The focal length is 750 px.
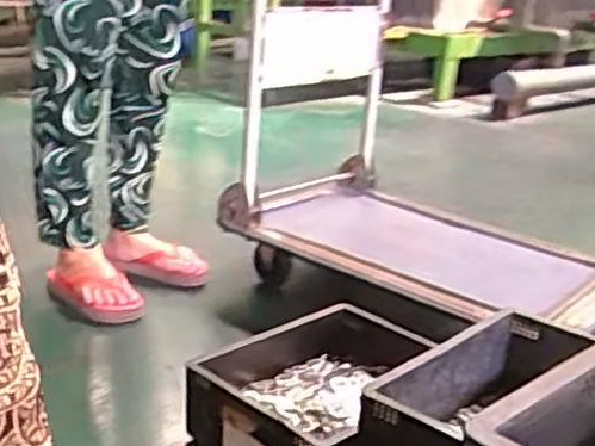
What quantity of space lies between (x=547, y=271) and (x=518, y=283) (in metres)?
0.087

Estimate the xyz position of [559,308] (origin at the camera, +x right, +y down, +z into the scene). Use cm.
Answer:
(47.0, 15.7, 138.7)

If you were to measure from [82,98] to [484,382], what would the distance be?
2.627ft

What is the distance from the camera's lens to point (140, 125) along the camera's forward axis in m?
1.495

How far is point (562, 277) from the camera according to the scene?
1.487 m

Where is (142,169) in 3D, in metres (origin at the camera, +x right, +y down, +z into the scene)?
(-0.314, -0.104, 1.514)

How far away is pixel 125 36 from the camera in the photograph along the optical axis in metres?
1.383

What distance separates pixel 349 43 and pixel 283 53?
19.2 centimetres

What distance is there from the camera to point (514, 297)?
1.439 meters

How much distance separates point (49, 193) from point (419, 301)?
68.8cm

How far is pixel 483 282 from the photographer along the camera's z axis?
1494 millimetres

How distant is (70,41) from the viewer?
124.0 centimetres

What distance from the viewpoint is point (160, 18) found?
4.527ft

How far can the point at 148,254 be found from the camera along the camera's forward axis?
157.0cm

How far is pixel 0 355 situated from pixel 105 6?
0.823 meters

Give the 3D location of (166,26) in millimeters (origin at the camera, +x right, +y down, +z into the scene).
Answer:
(-240, -351, 1388)

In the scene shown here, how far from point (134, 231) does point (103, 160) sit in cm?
15.6

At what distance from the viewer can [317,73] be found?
5.083ft
